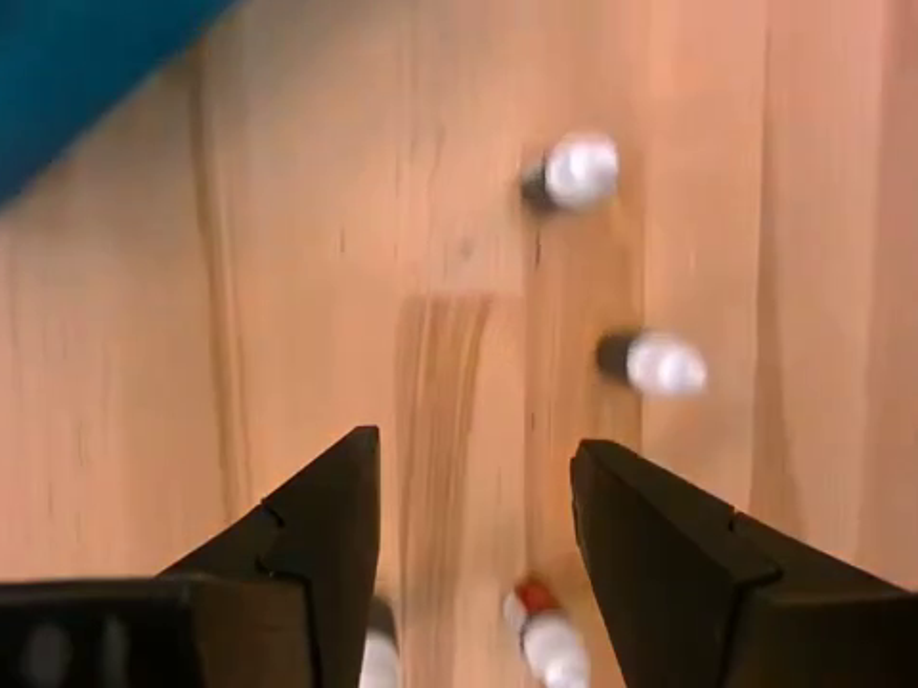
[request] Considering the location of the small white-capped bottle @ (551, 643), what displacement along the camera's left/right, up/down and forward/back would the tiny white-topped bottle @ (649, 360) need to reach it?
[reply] Left: 2.8 centimeters / down: 8.4 centimeters / forward: 0.3 centimeters.
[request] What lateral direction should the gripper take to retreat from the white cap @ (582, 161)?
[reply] Left.
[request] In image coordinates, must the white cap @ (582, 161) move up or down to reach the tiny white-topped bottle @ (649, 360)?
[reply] Down.
